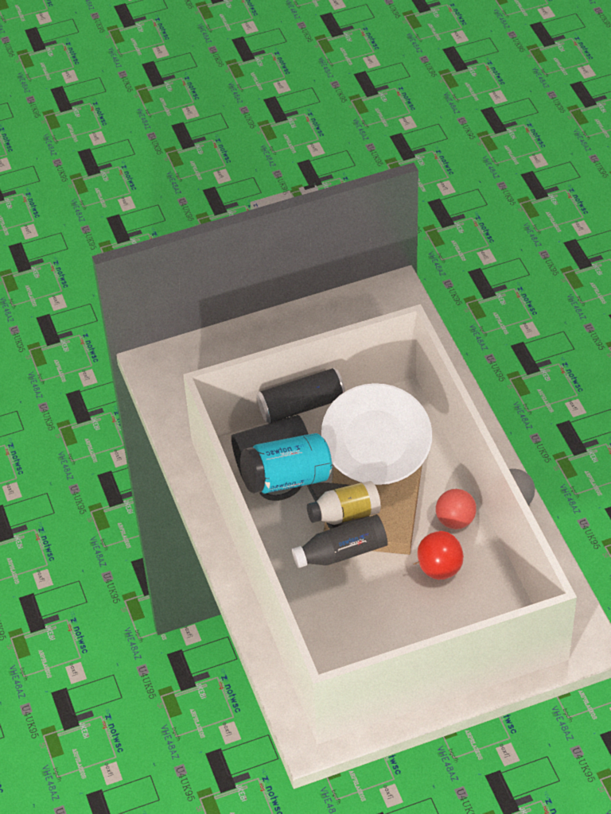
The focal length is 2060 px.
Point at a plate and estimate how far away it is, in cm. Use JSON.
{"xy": [377, 433], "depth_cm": 318.6}
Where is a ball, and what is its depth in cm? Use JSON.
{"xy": [456, 509], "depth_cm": 317.7}
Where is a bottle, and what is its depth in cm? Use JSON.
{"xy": [342, 542], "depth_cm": 303.9}
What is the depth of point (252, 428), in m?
3.363
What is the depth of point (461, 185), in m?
4.925
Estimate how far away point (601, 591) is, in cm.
419.1
